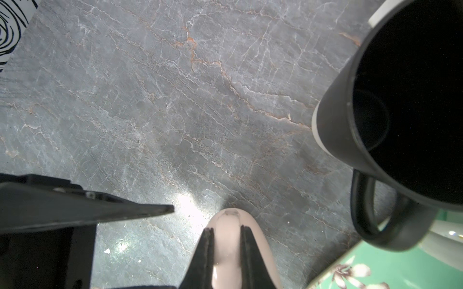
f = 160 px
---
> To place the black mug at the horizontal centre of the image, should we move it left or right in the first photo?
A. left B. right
A. left
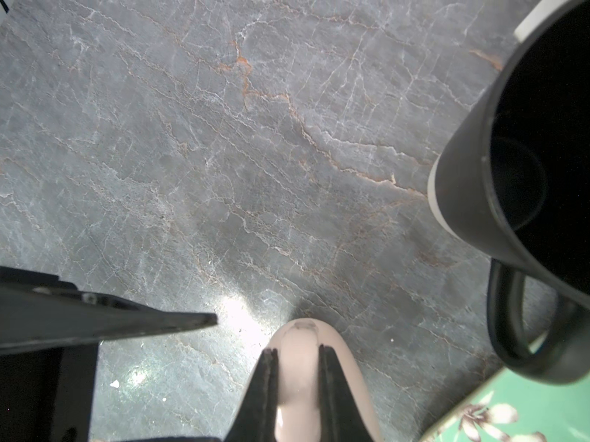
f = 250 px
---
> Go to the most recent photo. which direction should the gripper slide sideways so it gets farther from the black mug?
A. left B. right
A. left
